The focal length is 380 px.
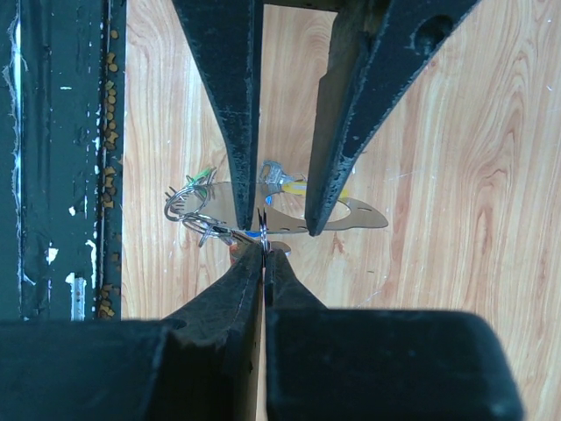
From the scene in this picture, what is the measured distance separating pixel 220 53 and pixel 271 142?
266mm

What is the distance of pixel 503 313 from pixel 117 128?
0.440 meters

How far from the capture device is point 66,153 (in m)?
0.323

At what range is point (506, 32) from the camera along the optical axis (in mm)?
361

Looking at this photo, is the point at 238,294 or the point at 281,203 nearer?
the point at 238,294

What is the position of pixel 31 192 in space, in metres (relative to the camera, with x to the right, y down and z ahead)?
(-0.215, -0.016, 0.323)

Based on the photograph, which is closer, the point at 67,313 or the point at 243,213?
the point at 243,213

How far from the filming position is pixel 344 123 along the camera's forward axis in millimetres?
99

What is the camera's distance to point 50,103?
0.314m

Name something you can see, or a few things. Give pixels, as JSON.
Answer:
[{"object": "keyring", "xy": [262, 230]}]

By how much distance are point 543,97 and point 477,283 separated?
202 millimetres

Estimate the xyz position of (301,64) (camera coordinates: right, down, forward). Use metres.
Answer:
(0.020, -0.132, 0.338)

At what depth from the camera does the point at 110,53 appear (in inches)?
12.47

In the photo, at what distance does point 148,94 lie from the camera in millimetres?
325

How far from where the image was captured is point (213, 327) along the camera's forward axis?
0.072 metres

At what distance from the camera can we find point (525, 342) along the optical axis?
16.67 inches

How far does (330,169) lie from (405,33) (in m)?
0.043
